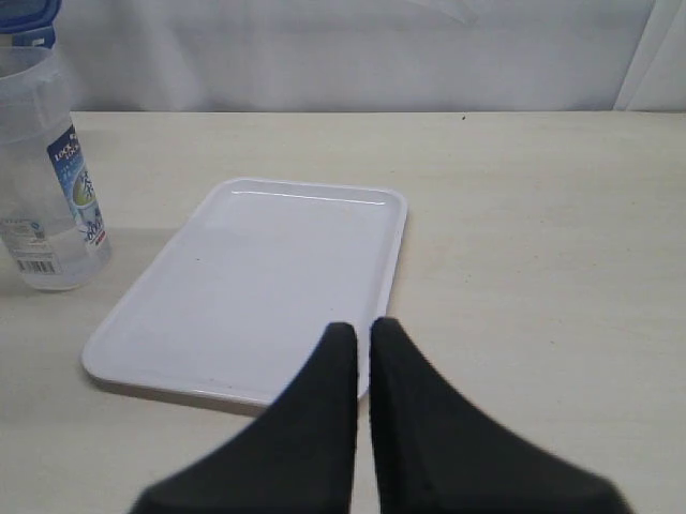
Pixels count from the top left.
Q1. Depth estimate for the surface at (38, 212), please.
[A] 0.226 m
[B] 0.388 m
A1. [B] 0.388 m

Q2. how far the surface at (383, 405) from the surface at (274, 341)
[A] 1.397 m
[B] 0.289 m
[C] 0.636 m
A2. [B] 0.289 m

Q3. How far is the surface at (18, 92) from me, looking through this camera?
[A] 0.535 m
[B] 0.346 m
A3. [B] 0.346 m

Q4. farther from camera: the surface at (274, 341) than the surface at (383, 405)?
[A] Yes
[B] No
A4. [A] Yes

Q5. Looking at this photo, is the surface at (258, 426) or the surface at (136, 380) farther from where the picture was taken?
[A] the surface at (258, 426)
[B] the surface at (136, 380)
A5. [B] the surface at (136, 380)

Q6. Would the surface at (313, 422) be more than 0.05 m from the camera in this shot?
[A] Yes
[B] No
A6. [A] Yes

